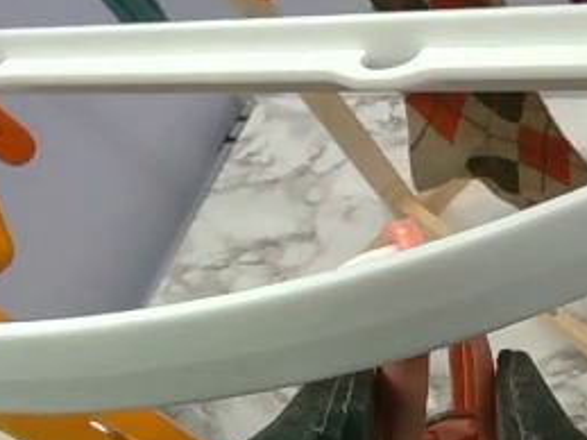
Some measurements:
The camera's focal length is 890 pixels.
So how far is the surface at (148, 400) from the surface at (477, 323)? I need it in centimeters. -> 4.4 centimeters
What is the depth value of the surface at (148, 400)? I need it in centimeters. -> 12.2 centimeters
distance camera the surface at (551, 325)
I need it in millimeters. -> 647 millimeters
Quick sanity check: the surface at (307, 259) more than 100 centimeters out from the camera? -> nope
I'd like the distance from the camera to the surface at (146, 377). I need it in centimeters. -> 12.0 centimeters
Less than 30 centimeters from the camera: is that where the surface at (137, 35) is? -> yep
